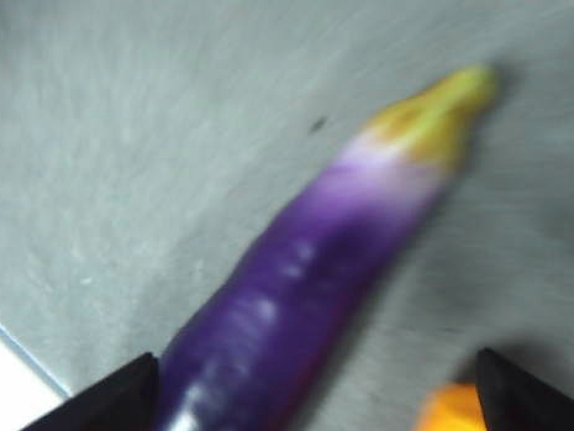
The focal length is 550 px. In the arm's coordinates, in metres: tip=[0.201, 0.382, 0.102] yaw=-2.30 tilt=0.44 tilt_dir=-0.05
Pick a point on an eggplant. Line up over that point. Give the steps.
Eggplant: at (240, 367)
Spot straight below the gripper: (379, 314)
Gap right in the image ≈ -0.040 m
Gap up in the image ≈ -0.014 m
Image right, in the arm's axes = (cos(yaw), sin(yaw)) = (cos(-2.30), sin(-2.30)) = (-0.666, -0.746)
Image up, in the arm's axes = (-sin(yaw), cos(yaw)) = (0.746, -0.666)
Move = gap right * image right + gap up * image up = -0.040 * (-0.666, -0.746) + (-0.014) * (0.746, -0.666) = (0.016, 0.039) m
New position = tip + move = (0.201, 0.382) + (0.016, 0.039) = (0.217, 0.421) m
Distance to move = sqrt(0.016^2 + 0.039^2) = 0.042 m
Lined up already (within 0.02 m)? 0.042 >= 0.02, so no
